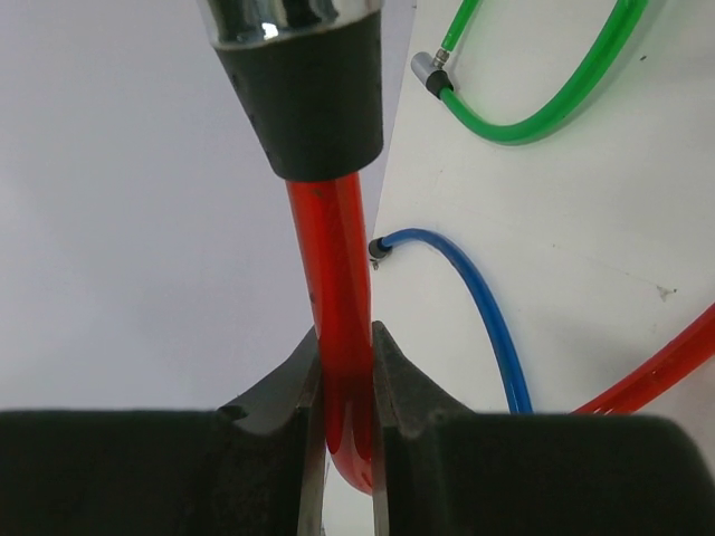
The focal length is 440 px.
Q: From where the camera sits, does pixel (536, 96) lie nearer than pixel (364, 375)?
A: No
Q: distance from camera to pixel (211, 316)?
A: 58.2 centimeters
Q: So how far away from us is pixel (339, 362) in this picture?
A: 9.6 centimeters
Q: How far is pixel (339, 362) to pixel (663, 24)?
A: 22.0 centimeters
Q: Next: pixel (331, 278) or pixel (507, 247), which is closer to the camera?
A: Pixel (331, 278)
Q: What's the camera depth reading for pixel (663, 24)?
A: 19.6 centimeters
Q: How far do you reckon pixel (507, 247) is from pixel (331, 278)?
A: 23.9 centimeters
